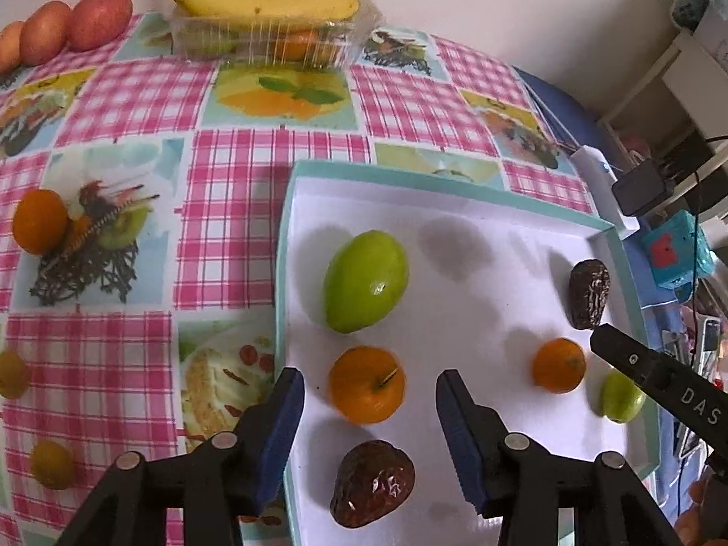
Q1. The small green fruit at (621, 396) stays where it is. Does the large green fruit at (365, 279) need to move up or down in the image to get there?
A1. down

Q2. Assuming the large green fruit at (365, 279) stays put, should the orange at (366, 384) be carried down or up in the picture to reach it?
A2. up

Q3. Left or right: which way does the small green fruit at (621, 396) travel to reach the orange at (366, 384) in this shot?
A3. left

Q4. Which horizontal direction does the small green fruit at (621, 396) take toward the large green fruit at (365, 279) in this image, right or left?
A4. left

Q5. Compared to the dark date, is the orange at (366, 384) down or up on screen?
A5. up

